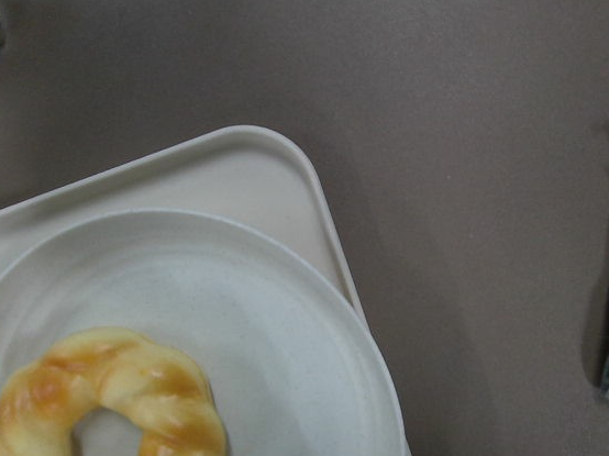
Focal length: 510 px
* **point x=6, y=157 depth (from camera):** 0.257 metres.
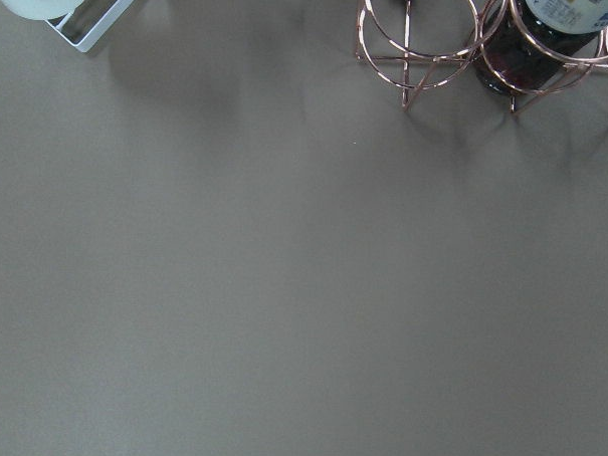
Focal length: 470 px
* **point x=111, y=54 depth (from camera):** 0.408 metres.
